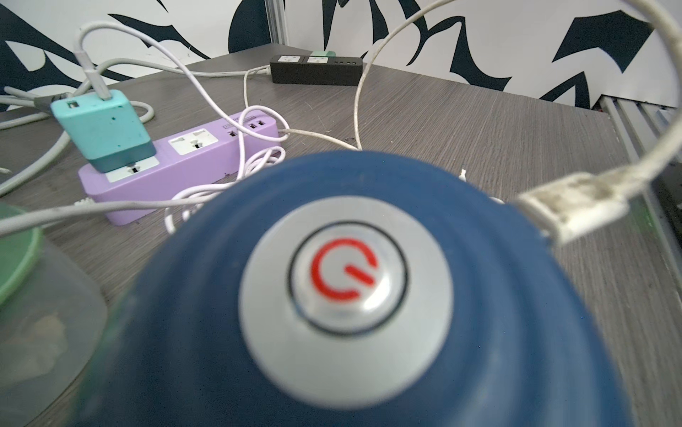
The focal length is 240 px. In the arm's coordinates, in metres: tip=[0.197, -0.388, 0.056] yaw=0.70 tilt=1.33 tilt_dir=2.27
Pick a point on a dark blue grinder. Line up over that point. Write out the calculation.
Dark blue grinder: at (222, 351)
Spot straight below the gripper: (345, 376)
Gap right in the image ≈ -0.037 m
Gap up in the image ≈ -0.013 m, ignoring height (the point only appears above the landing spot because of the viewpoint)
Image right, in the arm's axes = (cos(yaw), sin(yaw)) = (cos(0.70), sin(0.70)) = (0.765, 0.644)
Image up, in the arm's axes = (-sin(yaw), cos(yaw)) = (-0.644, 0.765)
Move = gap right × image right + gap up × image up = -0.037 × (0.765, 0.644) + (-0.013) × (-0.644, 0.765) = (-0.020, -0.034) m
Goal = tip + move = (0.197, -0.388) + (-0.020, -0.034) = (0.177, -0.422) m
Distance to move = √((-0.020)² + (-0.034)²) = 0.039 m
Lined up already (within 0.02 m)? 0.039 ≥ 0.02, so no
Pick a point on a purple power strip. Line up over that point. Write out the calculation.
Purple power strip: at (191, 162)
Spot straight below the gripper: (345, 376)
Gap right in the image ≈ -0.135 m
Gap up in the image ≈ 0.139 m
Image right, in the arm's axes = (cos(yaw), sin(yaw)) = (cos(0.70), sin(0.70)) = (0.765, 0.644)
Image up, in the arm's axes = (-sin(yaw), cos(yaw)) = (-0.644, 0.765)
Move = gap right × image right + gap up × image up = -0.135 × (0.765, 0.644) + 0.139 × (-0.644, 0.765) = (-0.193, 0.019) m
Goal = tip + move = (0.197, -0.388) + (-0.193, 0.019) = (0.004, -0.369) m
Distance to move = √((-0.193)² + 0.019²) = 0.194 m
Lined up already (within 0.02 m)? 0.194 ≥ 0.02, so no
